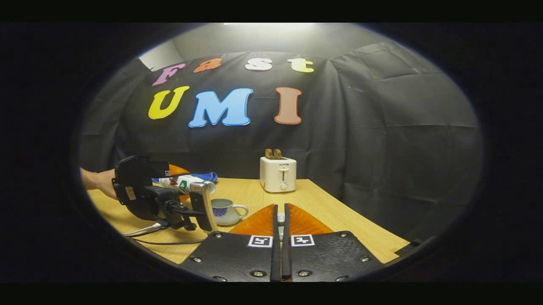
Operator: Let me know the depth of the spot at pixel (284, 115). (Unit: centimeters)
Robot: 71.0 centimeters.
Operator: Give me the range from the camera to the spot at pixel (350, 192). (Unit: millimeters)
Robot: 534 millimeters.
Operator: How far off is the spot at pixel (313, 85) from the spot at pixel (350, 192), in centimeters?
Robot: 74.3 centimeters.
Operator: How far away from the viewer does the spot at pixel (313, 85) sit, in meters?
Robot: 0.725 meters.
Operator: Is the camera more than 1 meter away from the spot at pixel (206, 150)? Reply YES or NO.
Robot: NO.
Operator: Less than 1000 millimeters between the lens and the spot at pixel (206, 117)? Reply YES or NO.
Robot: YES.
